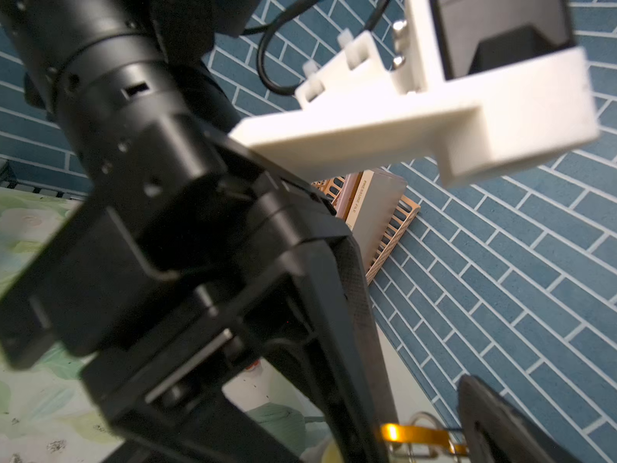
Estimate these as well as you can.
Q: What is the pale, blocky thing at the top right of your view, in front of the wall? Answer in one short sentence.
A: It is a white bracket-like part with a dark block fitted in it.
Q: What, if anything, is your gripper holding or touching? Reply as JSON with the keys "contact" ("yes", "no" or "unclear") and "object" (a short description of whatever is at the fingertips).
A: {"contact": "unclear", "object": "a shiny gold-coloured metallic item with thin metal loops"}
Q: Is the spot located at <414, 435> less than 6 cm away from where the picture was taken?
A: no
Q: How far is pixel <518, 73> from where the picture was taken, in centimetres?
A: 6.2 cm
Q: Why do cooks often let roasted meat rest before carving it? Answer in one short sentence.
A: Resting helps the meat keep more of its juices when it is cut.
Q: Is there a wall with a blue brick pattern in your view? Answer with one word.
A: Yes
